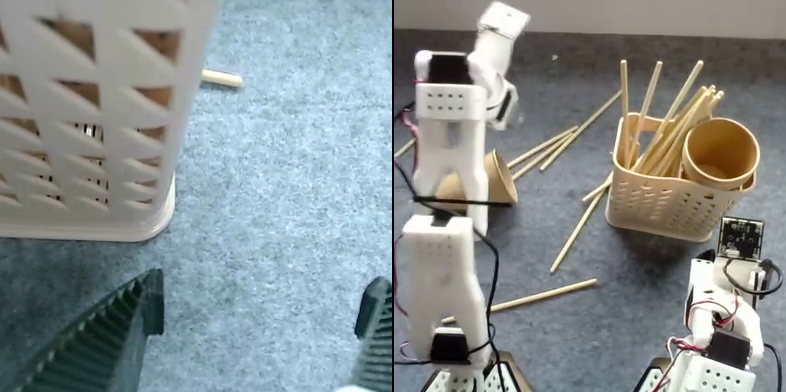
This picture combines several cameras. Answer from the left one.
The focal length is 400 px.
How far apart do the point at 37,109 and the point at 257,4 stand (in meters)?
0.193

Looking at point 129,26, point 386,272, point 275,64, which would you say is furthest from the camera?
point 275,64

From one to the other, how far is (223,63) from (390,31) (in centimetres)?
11.7

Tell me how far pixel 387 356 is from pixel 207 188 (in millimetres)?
118

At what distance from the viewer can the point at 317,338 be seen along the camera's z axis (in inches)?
6.81

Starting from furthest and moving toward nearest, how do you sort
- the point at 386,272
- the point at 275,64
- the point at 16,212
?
the point at 275,64, the point at 386,272, the point at 16,212

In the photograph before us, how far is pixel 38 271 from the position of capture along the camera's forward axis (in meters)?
0.165

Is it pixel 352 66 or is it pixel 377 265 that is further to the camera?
pixel 352 66

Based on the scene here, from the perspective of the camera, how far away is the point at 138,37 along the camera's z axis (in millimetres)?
75

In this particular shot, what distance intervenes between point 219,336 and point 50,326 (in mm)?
67

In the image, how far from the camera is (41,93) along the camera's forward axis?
0.089 metres

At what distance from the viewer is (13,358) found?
15.1cm

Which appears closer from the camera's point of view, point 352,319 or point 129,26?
point 129,26

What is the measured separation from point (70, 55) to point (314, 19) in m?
0.212

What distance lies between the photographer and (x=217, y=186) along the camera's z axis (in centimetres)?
19.3

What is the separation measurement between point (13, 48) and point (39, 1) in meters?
0.014

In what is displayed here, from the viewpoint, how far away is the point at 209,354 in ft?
0.536

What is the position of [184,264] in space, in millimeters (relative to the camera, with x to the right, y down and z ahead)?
(-5, 30, 176)

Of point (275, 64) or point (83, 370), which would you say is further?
point (275, 64)

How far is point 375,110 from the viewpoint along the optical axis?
8.98 inches

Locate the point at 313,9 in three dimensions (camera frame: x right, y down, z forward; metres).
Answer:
(0.073, -0.116, 0.251)

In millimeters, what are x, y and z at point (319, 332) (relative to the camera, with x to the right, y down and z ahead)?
(53, 59, 174)

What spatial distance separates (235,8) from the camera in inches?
9.47
